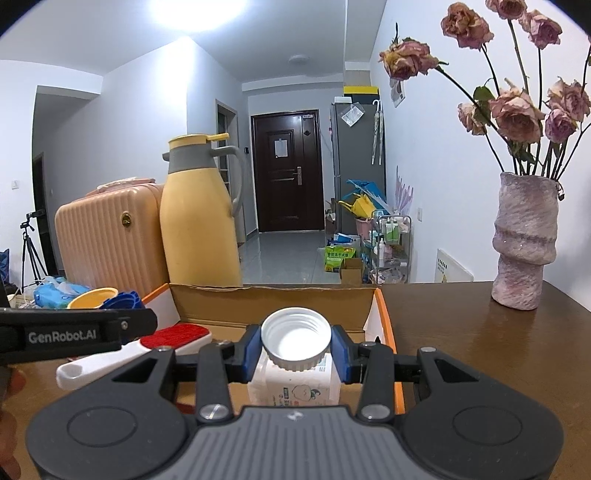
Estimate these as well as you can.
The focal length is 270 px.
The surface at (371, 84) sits 9 feet from the camera.
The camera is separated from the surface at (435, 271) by 4 feet.
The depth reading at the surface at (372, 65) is 8 feet.
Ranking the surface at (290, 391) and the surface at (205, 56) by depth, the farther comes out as the surface at (205, 56).
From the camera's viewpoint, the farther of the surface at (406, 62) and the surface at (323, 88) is the surface at (323, 88).
